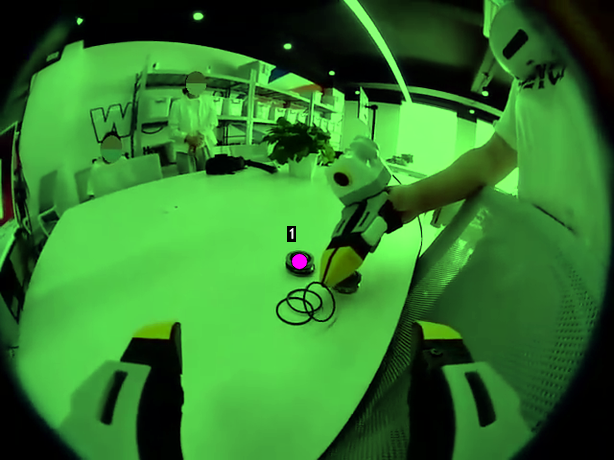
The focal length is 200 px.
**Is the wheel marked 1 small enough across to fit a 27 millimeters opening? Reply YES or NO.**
NO

